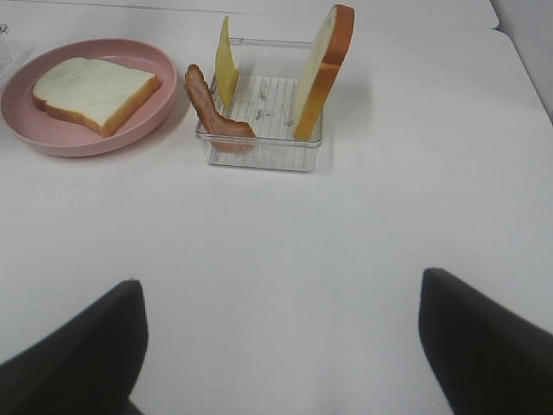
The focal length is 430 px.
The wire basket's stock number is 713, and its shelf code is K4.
Work out how far pixel (467,398) is from the camera's viewpoint.
Answer: 0.097 m.
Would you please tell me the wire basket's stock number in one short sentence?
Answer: The wire basket's stock number is 713.
the depth at pixel (372,358)?
Answer: 0.349 m.
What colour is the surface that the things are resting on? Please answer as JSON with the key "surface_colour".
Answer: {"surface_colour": "white"}
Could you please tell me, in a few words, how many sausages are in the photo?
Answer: One sausage.
Taking depth into account, what's the distance between pixel (372,358) and the plate at (52,139)?
Answer: 0.418 m.
Distance from camera: which is greater, the plate at (52,139) or pixel (182,267)?
Answer: The plate at (52,139).
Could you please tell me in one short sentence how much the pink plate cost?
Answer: I'm sorry, but the photo can't tell me the plate's price.
